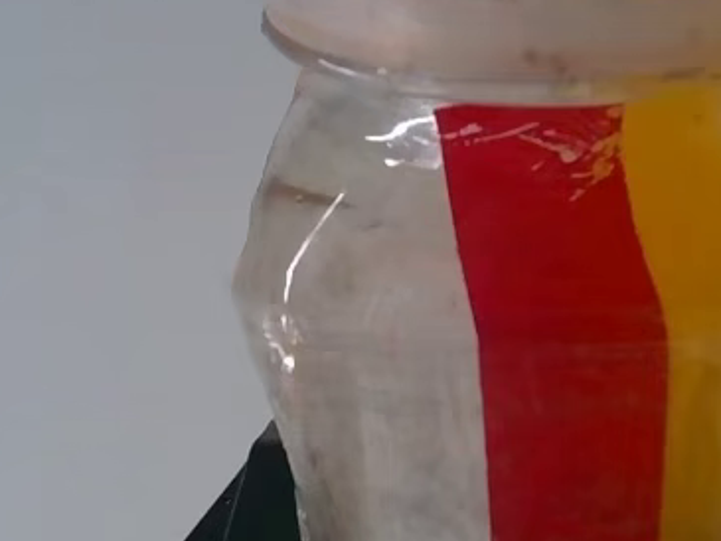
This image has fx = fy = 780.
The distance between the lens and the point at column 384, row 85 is 6.4 cm.
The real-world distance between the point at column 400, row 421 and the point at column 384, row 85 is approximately 2.6 cm.
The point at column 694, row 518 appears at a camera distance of 5.8 cm.
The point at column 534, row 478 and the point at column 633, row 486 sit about 0.8 cm from each other.
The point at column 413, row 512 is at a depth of 6.0 cm.
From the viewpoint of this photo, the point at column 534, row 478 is 5.6 cm away.
